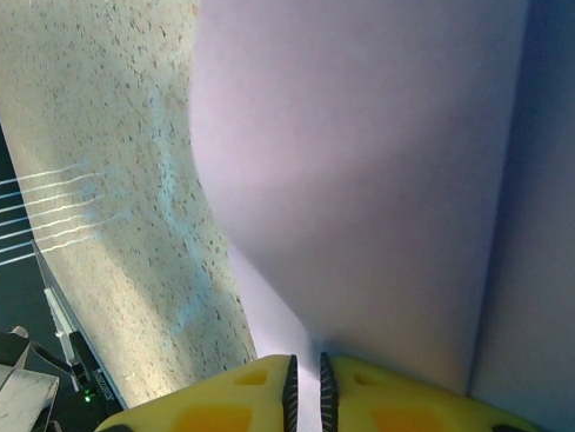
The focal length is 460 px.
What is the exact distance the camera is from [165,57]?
0.408 feet

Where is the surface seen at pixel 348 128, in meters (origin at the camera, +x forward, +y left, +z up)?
(0.072, -0.010, 0.014)

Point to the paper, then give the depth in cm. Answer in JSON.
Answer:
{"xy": [373, 131], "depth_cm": 6.9}

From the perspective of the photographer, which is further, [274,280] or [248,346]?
[248,346]

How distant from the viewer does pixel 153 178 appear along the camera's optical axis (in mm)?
160

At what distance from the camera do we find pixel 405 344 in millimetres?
76

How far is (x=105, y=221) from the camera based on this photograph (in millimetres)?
241

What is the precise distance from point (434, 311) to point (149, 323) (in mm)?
184

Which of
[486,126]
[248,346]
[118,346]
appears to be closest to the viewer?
[486,126]

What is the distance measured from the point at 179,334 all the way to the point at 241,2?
141 mm

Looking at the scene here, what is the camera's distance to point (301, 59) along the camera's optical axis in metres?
0.077

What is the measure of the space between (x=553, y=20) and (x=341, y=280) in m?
0.053

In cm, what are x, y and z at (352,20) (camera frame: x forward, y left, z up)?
(6.7, -1.0, 2.9)

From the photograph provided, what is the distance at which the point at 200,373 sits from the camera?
183mm

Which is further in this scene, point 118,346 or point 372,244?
point 118,346

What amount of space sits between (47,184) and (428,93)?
37.8 cm

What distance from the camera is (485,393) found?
6.8cm

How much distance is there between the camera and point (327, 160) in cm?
7.8
